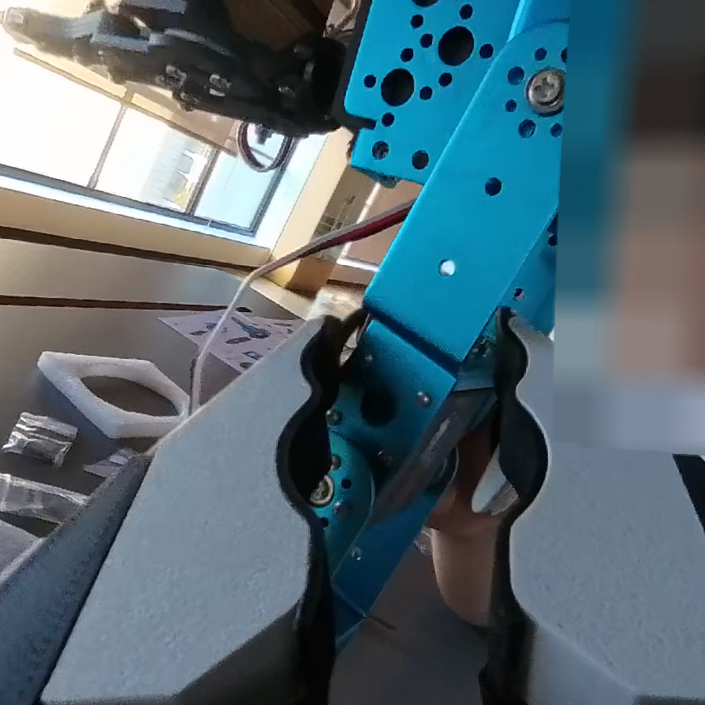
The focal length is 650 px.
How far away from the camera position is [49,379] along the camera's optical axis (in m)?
0.59

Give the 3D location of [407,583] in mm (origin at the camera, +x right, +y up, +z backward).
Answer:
(48, -196, -540)

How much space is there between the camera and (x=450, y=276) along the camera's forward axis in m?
0.12

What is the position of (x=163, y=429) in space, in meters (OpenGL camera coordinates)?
(-0.159, -0.069, -0.582)

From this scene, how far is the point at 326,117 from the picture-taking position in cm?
17.2

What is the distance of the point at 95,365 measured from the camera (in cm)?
62.9

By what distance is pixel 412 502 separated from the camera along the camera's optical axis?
0.16 meters

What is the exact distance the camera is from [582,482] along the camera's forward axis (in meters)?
0.09

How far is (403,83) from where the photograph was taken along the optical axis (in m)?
0.15

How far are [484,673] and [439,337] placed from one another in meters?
0.42

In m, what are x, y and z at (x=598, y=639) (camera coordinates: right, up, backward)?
(0.026, -0.030, -0.065)

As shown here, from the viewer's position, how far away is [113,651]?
2.74 inches

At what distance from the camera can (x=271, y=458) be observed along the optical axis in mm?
94
